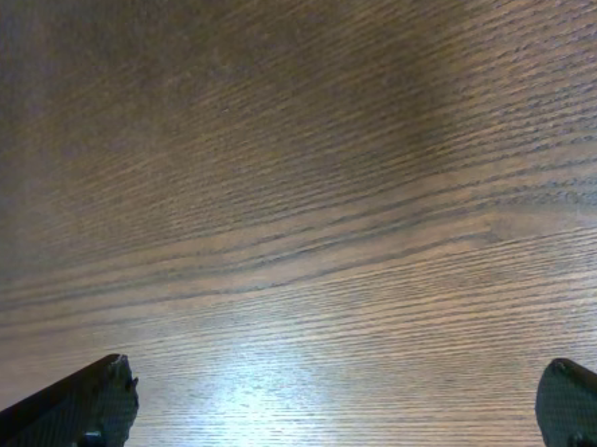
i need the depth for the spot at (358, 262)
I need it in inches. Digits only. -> 6.6
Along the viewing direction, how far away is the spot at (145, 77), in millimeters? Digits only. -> 185
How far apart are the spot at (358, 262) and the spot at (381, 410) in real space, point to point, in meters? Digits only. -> 0.070
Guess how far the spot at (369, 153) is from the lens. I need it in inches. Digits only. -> 6.0
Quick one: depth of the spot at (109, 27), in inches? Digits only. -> 7.3
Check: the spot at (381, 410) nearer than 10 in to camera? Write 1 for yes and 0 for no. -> 1
